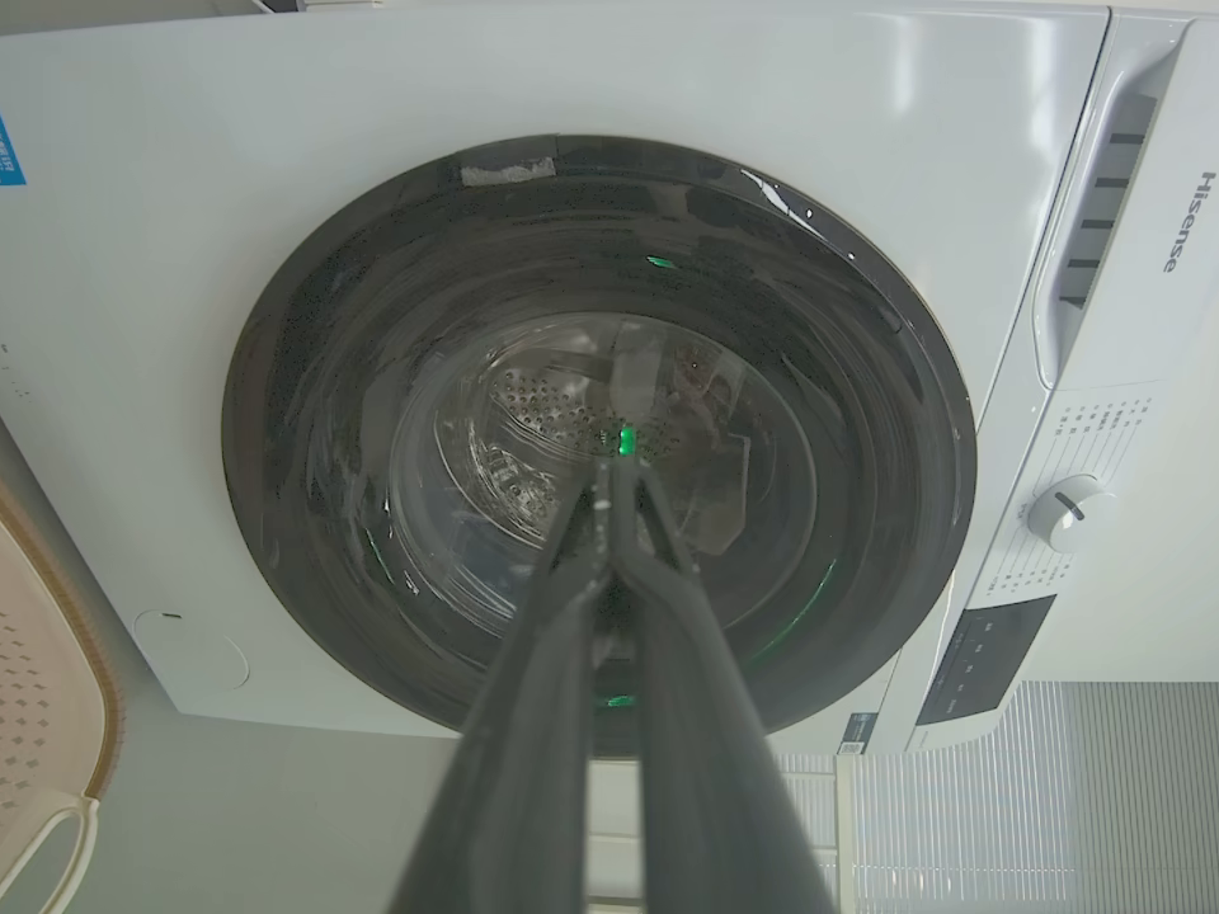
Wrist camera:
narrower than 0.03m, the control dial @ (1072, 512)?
no
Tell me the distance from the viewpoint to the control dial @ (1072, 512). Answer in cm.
46.5cm from the camera.
